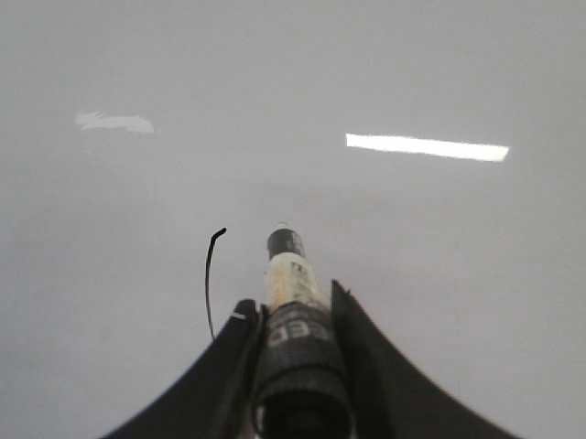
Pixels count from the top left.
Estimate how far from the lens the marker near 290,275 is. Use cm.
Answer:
Depth: 13.1 cm.
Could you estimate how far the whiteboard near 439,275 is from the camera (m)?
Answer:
The whiteboard near 439,275 sits about 0.359 m away.
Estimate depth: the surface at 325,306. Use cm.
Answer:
Its depth is about 10.9 cm.
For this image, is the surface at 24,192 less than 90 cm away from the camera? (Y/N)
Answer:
Y
